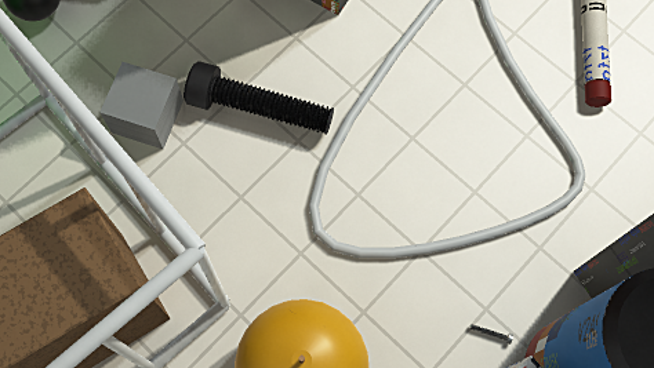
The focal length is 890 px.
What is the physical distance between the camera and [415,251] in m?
0.470

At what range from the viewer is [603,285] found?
1.467 ft

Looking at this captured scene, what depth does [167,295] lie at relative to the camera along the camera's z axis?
46.5 centimetres

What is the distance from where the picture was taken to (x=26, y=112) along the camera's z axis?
485 millimetres

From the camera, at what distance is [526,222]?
1.561 feet

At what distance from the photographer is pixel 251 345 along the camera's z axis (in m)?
0.410

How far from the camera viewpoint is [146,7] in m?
0.514

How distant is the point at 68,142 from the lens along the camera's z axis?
1.603 ft

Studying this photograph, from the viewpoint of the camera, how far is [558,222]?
48.2 cm
